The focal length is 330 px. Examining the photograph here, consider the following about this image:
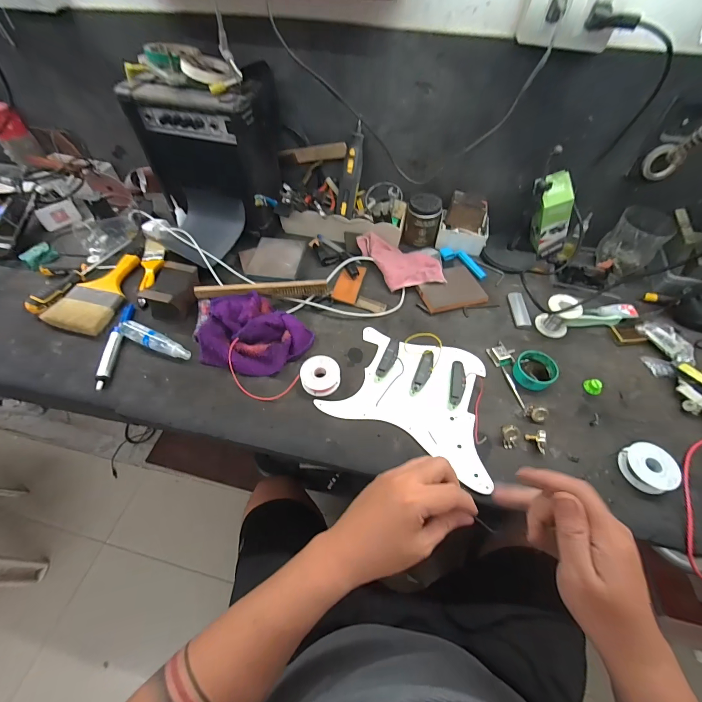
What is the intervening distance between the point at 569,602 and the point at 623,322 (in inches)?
20.20

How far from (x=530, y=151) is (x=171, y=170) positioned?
71.0 cm

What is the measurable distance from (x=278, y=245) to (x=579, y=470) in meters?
0.662

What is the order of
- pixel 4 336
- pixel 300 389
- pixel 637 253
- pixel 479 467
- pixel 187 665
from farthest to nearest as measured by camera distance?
pixel 637 253
pixel 4 336
pixel 300 389
pixel 479 467
pixel 187 665

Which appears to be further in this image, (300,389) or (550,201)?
(550,201)

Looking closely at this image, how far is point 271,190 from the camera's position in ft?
2.267

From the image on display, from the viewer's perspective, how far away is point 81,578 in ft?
3.297

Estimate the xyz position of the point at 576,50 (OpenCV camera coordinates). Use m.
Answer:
(0.327, -0.436, 0.473)

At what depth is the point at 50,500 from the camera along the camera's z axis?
1.121 metres

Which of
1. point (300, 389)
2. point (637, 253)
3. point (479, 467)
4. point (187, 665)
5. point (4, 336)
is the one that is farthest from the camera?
point (637, 253)

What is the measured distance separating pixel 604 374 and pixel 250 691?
25.19 inches

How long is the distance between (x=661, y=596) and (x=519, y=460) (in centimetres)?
60.1

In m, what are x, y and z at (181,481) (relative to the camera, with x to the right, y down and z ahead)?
(-0.595, 0.457, 1.147)

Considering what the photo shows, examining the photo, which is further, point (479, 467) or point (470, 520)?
point (479, 467)

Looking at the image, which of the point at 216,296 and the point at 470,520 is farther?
the point at 216,296

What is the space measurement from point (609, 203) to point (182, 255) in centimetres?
84.6

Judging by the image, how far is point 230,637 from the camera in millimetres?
316

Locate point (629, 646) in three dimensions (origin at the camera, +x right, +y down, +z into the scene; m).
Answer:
(0.230, 0.244, 0.270)

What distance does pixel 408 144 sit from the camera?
25.15 inches

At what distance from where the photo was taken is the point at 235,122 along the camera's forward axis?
0.537 metres

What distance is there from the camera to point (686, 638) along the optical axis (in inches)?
27.01

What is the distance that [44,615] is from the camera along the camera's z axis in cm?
96.1

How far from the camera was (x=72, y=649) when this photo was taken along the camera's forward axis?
89.8cm
